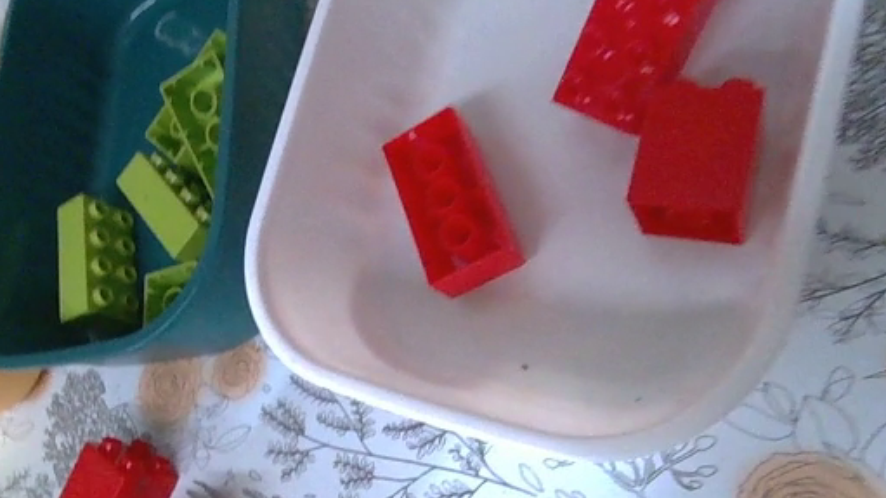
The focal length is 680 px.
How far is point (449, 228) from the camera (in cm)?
24.2
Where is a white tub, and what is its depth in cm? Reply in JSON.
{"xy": [545, 375], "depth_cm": 23.5}
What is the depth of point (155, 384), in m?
0.328
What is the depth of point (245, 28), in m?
0.269
